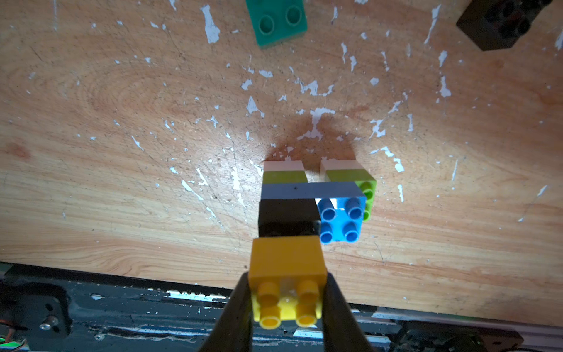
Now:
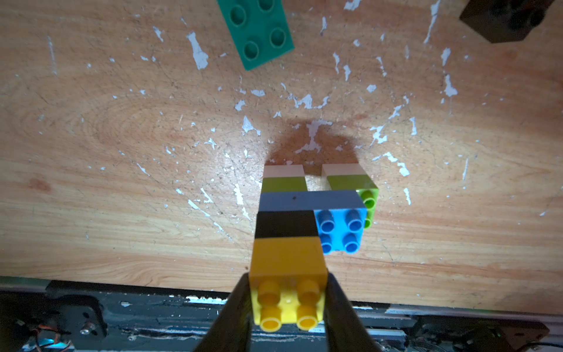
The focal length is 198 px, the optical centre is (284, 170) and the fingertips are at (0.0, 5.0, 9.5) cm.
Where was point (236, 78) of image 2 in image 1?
[246, 57]
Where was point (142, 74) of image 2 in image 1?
[149, 41]
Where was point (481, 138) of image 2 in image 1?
[470, 141]
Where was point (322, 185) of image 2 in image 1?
[322, 178]
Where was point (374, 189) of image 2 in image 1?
[372, 181]
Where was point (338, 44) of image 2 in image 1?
[347, 35]
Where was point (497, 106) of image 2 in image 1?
[485, 111]
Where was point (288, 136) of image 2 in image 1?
[291, 122]
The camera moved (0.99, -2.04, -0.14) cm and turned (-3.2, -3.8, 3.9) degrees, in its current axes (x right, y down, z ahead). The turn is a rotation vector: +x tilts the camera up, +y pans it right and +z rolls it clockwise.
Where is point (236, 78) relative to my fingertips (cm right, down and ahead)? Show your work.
Match in image 1: (246, 57)
Lens distortion: small
Corrected for the turn = (246, 57) rotated by (3.2, 3.8, -3.9) degrees = (250, 46)
Shift in y = 46 - 78 = -32 px
Pixels from centre = 46 - 170 = -124 px
Depth = (focal length · move down - pixels from centre · move ahead) / shift = (198 · (-2.04) - (-124) · (-0.14)) / (-32) = (-403.92 - 17.36) / (-32) = -421.28 / (-32) = 13.2 cm
Right of the camera ≈ -3.2 cm
Down from the camera ≈ -5.8 cm
From the fingertips = (right, down, depth) - fingertips = (-3.2, -5.8, 13.2) - (0.0, 5.0, 9.5) = (-3.2, -10.8, 3.7) cm
If I closed now, would that point be between the fingertips? no
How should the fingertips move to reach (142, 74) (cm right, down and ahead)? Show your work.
Match in image 1: (149, 41)
Lens distortion: small
Corrected for the turn = (149, 41) rotated by (3.2, 3.8, -3.9) degrees = (154, 40)
Shift in y = 40 - 74 = -34 px
Pixels from centre = 40 - 170 = -130 px
Depth = (focal length · move down - pixels from centre · move ahead) / shift = (198 · (-2.04) - (-130) · (-0.14)) / (-34) = (-403.92 - 18.2) / (-34) = -422.12 / (-34) = 12.4 cm
Right of the camera ≈ -9.0 cm
Down from the camera ≈ -5.7 cm
From the fingertips = (right, down, depth) - fingertips = (-9.0, -5.7, 12.4) - (0.0, 5.0, 9.5) = (-9.0, -10.7, 2.9) cm
If I closed now, would that point be between the fingertips? no
